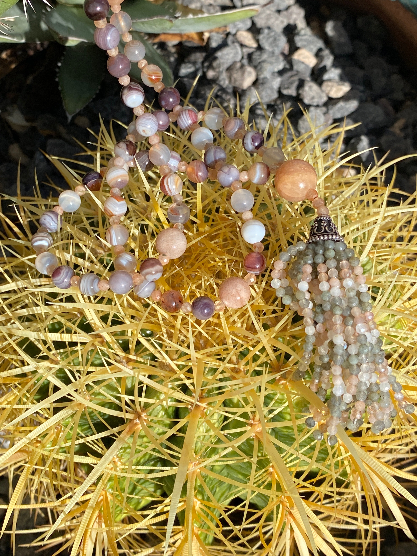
Quick one: depth of the green succulent leaf @ (80, 76)?
1) 5 centimetres
2) 18 centimetres
3) 9 centimetres
4) 33 centimetres
4)

How much greater is the camera distance to point (208, 4) than to the large round peach bead @ (295, 179)?
1) 4 centimetres
2) 2 centimetres
3) 7 centimetres
4) 14 centimetres
4)

i need the depth for point (345, 56)
1) 8 centimetres
2) 4 centimetres
3) 39 centimetres
4) 18 centimetres
3)

